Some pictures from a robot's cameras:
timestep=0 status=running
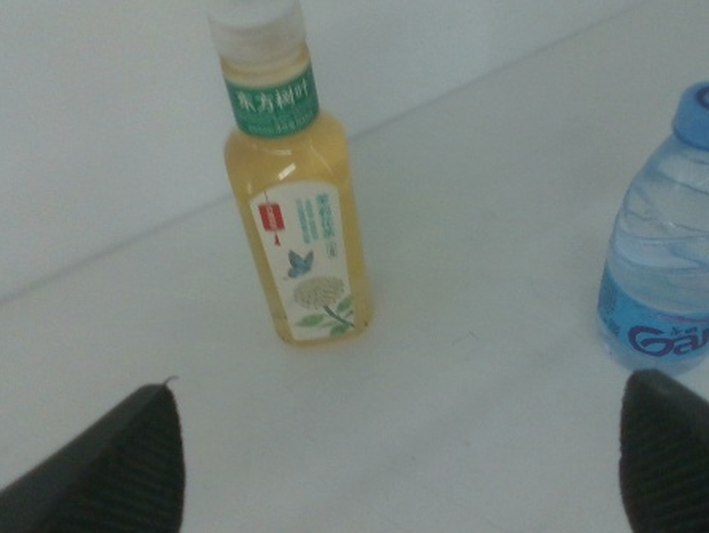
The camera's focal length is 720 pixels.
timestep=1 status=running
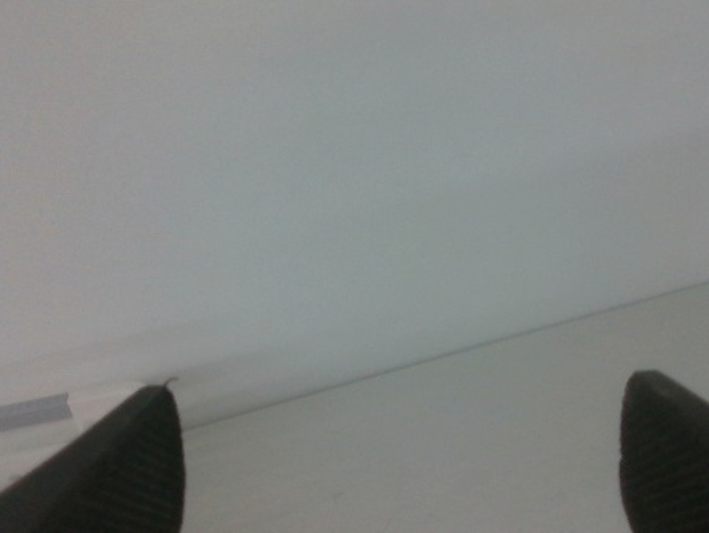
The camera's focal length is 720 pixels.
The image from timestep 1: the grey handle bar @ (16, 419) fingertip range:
0.449 m
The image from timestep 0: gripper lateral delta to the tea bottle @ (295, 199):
0.043 m left
